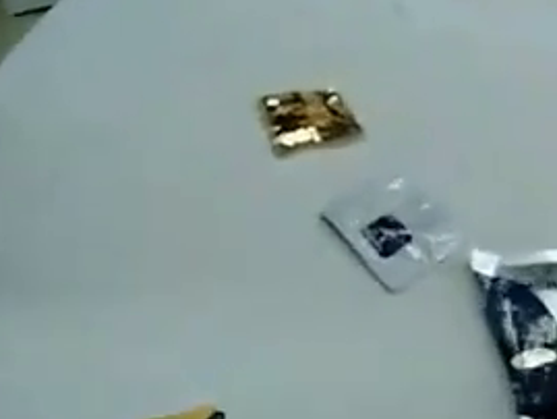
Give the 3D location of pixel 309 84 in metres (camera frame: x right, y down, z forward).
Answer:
(0.020, -0.097, 0.335)

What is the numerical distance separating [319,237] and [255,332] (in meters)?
0.065

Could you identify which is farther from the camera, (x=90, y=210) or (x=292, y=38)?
(x=292, y=38)

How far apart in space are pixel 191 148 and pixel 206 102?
51 millimetres

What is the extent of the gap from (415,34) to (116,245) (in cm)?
34.1

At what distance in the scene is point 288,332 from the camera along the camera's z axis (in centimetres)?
20.0

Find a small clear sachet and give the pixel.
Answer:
(388, 233)

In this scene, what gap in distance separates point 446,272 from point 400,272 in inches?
0.98

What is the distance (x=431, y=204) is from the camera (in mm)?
250

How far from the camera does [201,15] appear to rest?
1.391 ft

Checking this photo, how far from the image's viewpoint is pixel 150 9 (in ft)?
1.452

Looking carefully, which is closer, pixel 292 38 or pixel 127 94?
pixel 127 94

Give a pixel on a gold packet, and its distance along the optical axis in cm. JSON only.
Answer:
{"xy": [305, 119], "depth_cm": 30.3}

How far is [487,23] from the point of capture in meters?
0.442

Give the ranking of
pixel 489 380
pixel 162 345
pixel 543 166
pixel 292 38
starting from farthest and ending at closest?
pixel 292 38 → pixel 543 166 → pixel 162 345 → pixel 489 380

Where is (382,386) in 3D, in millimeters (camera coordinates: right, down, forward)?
(42, 78, 179)

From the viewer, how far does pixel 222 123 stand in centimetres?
30.2

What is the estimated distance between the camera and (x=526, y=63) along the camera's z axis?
38.3cm

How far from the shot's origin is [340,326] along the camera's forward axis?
0.201 metres
